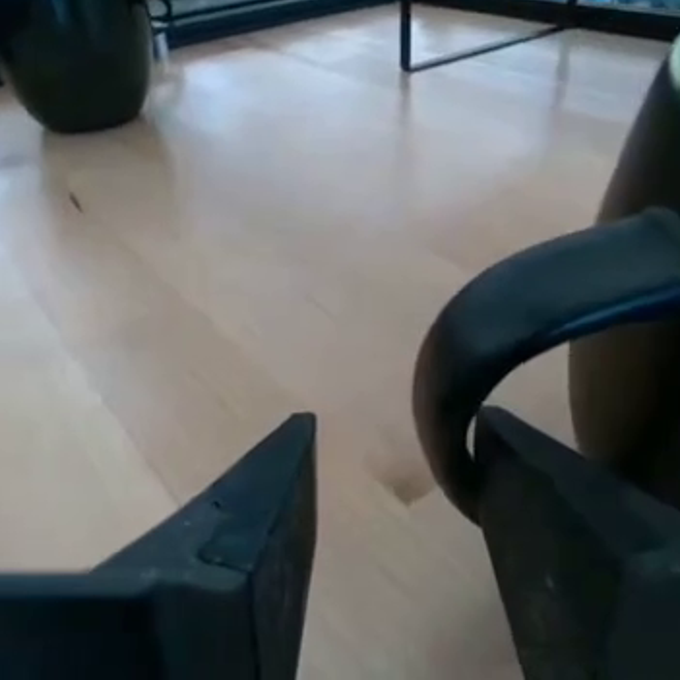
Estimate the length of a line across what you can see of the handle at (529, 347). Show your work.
Actual size: about 4.6 cm
Edge pixels: (425, 449), (670, 212)
Size in the image = sqrt((670 - 425)^2 + (449 - 212)^2) = 341 px
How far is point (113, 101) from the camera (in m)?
0.405
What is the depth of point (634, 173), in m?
0.091
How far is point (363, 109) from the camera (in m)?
0.419
